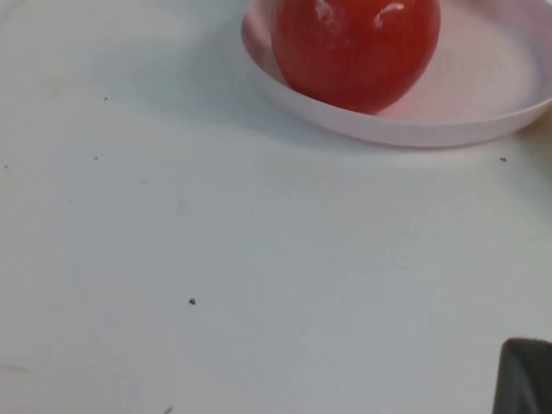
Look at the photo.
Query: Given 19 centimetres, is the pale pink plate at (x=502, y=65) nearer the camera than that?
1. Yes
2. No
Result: 2
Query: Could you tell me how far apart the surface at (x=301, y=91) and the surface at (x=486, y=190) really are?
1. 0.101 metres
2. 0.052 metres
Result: 1
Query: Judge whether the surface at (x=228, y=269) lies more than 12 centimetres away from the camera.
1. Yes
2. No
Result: 1
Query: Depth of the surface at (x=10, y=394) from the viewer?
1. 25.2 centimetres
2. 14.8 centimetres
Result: 1
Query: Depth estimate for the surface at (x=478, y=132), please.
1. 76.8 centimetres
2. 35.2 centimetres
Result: 2
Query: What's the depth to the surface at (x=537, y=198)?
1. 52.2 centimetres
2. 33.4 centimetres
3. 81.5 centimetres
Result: 2
